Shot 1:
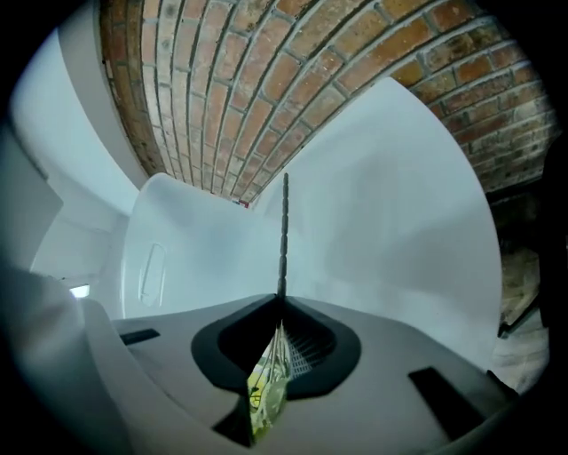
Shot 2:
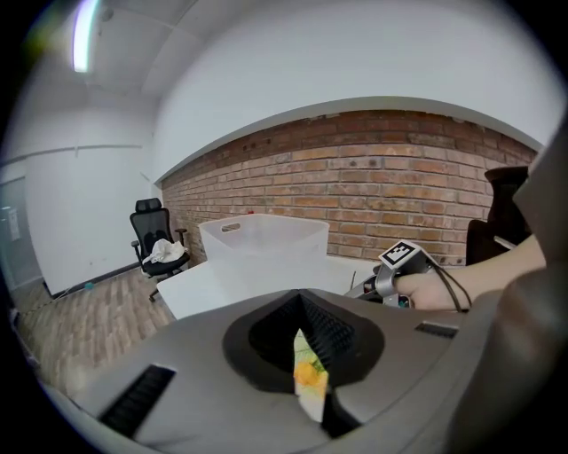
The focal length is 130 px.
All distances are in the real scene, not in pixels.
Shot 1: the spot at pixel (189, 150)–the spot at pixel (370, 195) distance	60.8 cm
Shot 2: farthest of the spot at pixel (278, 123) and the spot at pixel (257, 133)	the spot at pixel (257, 133)
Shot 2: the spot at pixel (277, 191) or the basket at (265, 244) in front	the basket at (265, 244)
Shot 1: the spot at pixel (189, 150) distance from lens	42.4 cm
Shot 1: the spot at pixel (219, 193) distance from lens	72.6 cm
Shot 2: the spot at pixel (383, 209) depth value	50.2 cm
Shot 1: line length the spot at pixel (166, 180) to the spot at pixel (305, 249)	22.1 cm
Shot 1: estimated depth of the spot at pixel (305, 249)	21.8 cm
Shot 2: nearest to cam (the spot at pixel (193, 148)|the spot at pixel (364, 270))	the spot at pixel (364, 270)
